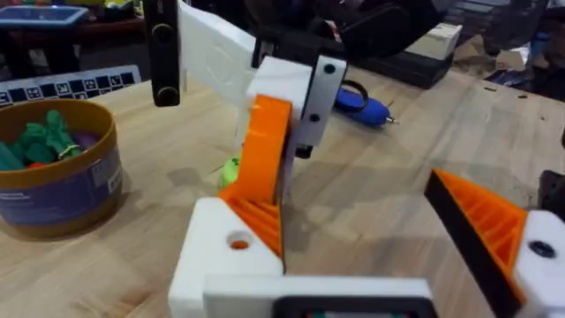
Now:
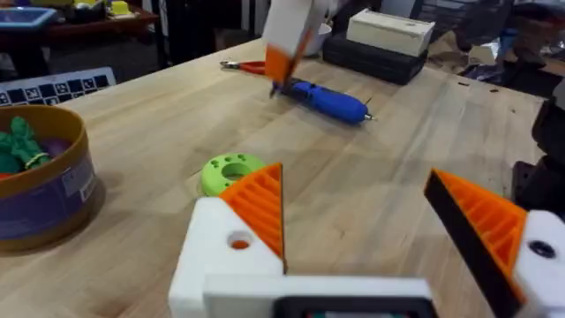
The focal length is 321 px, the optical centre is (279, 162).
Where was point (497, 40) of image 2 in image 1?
[527, 44]
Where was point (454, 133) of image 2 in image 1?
[478, 139]
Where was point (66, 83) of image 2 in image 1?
[95, 79]
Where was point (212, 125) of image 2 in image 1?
[233, 124]
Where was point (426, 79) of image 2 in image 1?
[451, 84]
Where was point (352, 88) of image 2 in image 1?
[374, 91]
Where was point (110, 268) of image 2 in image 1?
[134, 257]
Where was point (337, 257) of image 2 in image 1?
[354, 258]
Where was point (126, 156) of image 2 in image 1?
[151, 151]
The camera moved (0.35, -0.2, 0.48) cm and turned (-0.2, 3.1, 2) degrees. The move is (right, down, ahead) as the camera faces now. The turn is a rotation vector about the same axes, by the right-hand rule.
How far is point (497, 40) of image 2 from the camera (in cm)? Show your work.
In image 1: (527, 44)
Lens distortion: small
Corrected for the turn = (527, 44) rotated by (0.2, -3.1, -2) degrees = (497, 39)
Shift in y = 39 - 40 = -1 px, too small to triangulate
Depth: about 118.0 cm
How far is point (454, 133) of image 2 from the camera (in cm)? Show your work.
In image 1: (478, 139)
Lens distortion: small
Corrected for the turn = (478, 139) rotated by (0.2, -3.1, -2) degrees = (454, 132)
Shift in y = 132 - 133 = -1 px, too small to triangulate
Depth: about 59.3 cm
